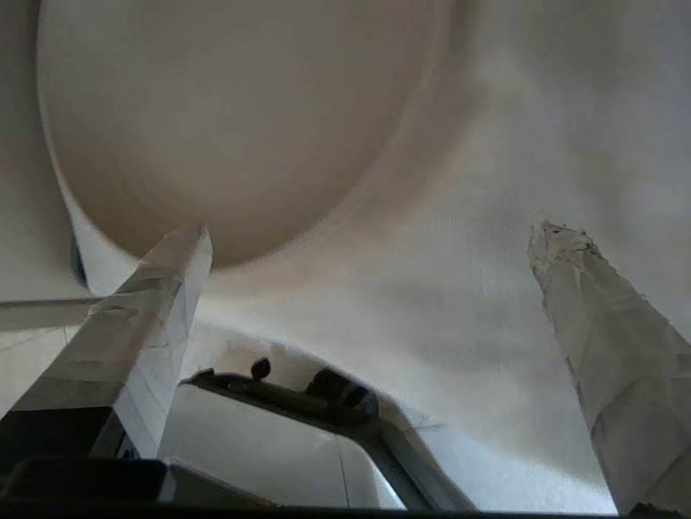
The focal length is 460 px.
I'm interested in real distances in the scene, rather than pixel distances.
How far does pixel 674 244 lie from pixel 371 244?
89mm

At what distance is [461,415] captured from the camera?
0.167 m

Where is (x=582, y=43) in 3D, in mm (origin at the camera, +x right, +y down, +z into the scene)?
(68, -61, 132)

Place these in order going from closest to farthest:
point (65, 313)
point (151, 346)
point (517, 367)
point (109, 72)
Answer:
1. point (151, 346)
2. point (517, 367)
3. point (109, 72)
4. point (65, 313)

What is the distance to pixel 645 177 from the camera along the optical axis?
0.125m

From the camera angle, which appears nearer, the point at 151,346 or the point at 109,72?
the point at 151,346

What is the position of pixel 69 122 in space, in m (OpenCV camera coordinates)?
(-0.138, -0.069, 0.229)

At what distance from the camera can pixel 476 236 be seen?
0.152 meters

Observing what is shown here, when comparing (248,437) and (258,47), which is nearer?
(258,47)

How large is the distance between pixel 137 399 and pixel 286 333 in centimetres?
11.0

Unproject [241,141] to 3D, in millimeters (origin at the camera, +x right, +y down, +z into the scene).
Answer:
(-44, -50, 198)

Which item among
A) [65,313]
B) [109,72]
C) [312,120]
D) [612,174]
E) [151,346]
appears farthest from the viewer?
[65,313]

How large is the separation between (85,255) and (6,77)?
0.104 m

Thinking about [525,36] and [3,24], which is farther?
[3,24]

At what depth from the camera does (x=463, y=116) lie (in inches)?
5.88

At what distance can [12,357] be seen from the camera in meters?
1.159

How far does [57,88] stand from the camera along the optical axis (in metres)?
0.228

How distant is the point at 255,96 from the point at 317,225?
0.218ft

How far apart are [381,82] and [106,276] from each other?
0.172 metres

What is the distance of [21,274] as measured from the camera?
0.258 meters

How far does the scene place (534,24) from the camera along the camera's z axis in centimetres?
14.0

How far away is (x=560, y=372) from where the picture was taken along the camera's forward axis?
144 mm

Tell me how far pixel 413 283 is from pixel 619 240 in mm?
64
